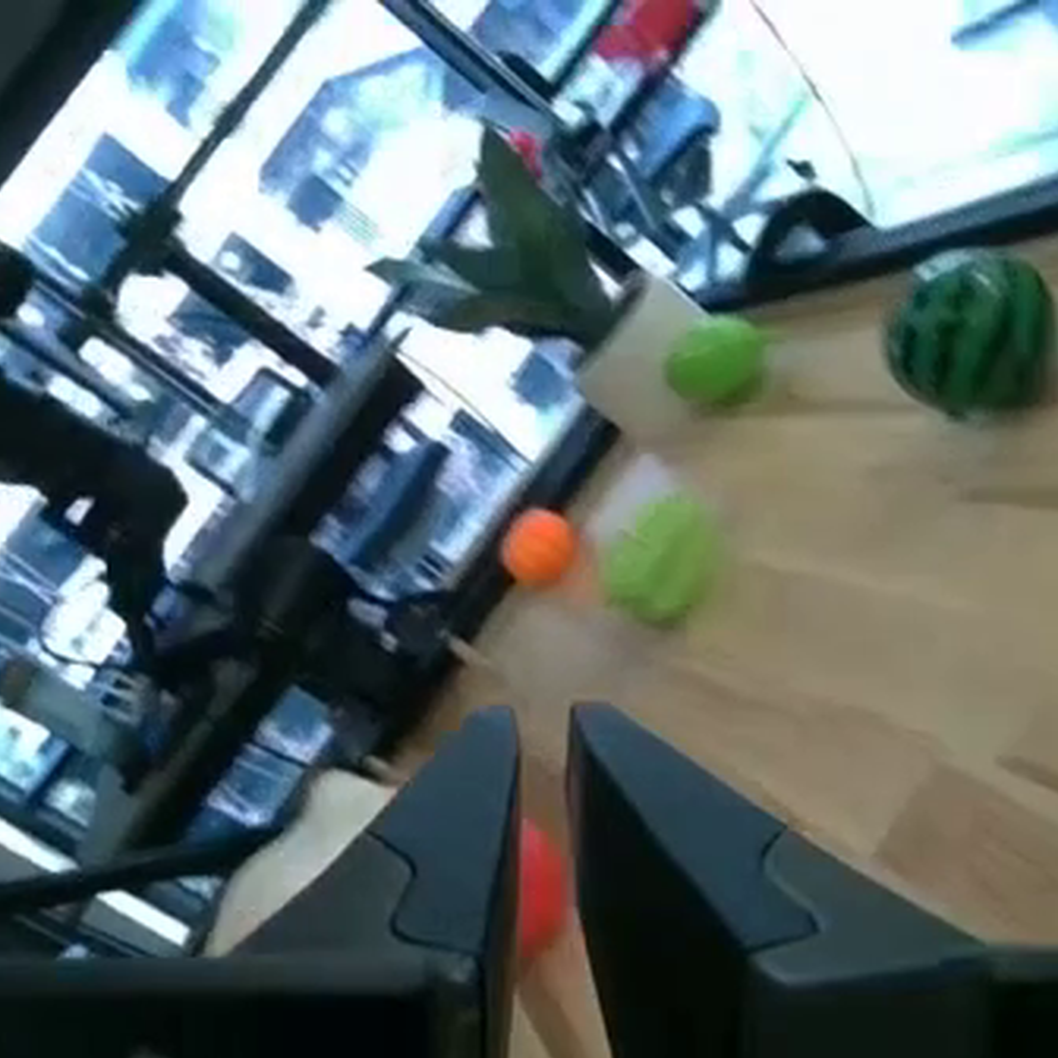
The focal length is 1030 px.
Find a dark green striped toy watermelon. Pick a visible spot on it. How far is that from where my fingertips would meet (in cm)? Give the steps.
Where the fingertips would meet: pixel (545, 746), depth ~ 10.9 cm
Dark green striped toy watermelon: pixel (971, 341), depth ~ 39.0 cm
Ahead = object depth - fingertip depth = 39.0 - 10.9 = 28.1 cm
Right of the fingertips ~ 19.0 cm
Down from the fingertips ~ -10.7 cm
Distance = sqrt(ahead**2 + right**2 + down**2) = sqrt(28.1**2 + 19.0**2 + (-10.7)**2) = 35.6 cm
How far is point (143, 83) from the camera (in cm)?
332.0
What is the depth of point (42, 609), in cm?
361.0
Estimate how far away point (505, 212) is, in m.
0.72
